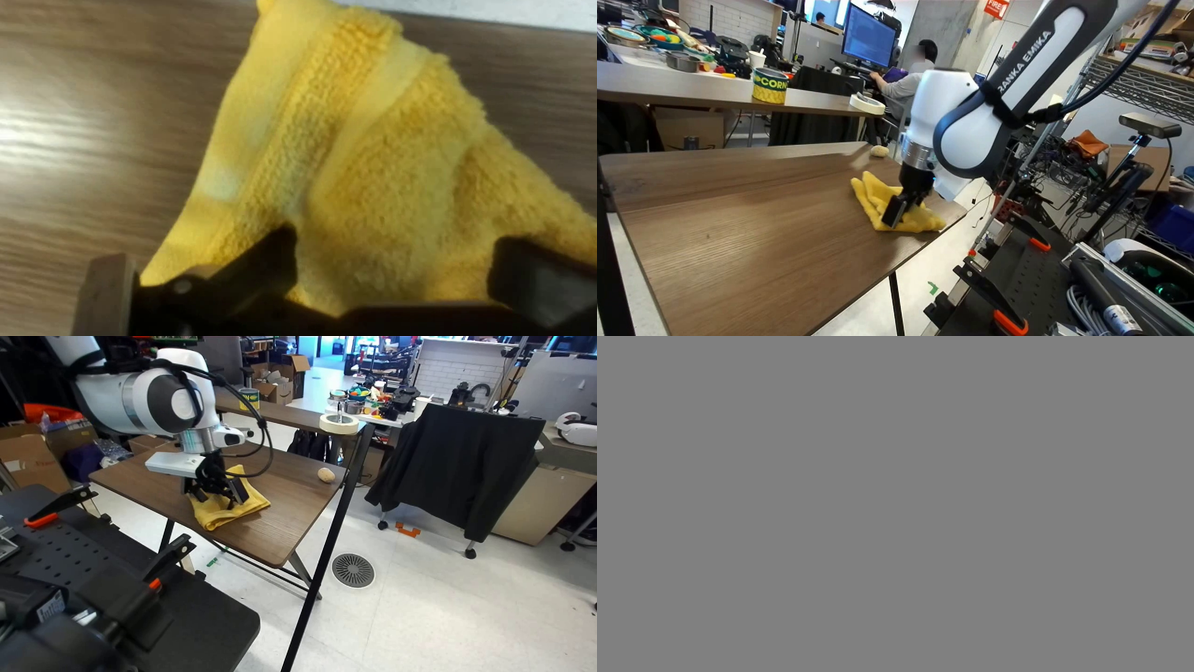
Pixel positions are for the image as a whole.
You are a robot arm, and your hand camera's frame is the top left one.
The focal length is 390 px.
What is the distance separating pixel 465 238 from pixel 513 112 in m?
0.064

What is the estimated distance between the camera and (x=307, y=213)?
135 millimetres

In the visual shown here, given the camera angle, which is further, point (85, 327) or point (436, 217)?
point (436, 217)

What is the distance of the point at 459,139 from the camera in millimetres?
125

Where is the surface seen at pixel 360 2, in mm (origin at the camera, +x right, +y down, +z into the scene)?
(26, -68, 161)

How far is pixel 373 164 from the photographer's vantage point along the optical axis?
12.6 centimetres

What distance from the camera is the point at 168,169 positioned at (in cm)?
18.9

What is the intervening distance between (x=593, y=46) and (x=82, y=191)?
0.771ft

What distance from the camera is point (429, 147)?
125mm

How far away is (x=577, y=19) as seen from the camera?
0.147 m

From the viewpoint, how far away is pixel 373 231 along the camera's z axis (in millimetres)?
128

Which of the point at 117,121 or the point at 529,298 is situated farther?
the point at 117,121

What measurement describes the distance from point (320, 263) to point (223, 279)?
1.66 inches

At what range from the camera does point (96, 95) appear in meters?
0.186

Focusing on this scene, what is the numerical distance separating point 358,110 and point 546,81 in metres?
0.087

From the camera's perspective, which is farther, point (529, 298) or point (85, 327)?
point (529, 298)

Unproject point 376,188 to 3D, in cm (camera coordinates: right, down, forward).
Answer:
(2.5, 0.7, 12.7)
